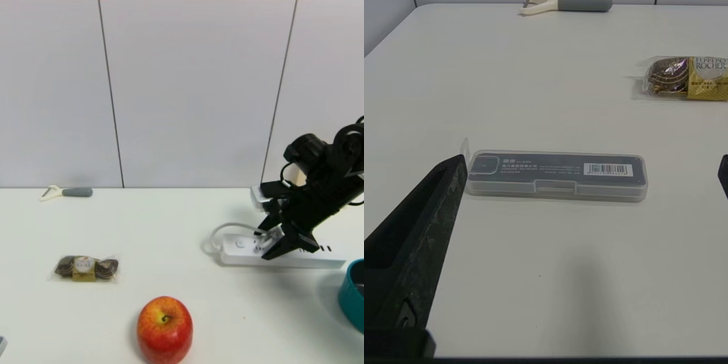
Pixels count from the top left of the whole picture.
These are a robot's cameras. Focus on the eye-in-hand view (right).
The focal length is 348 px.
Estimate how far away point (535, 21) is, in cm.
56.0
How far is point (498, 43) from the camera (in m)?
0.51
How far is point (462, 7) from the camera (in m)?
0.62
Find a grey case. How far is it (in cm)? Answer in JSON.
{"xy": [557, 174], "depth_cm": 29.2}
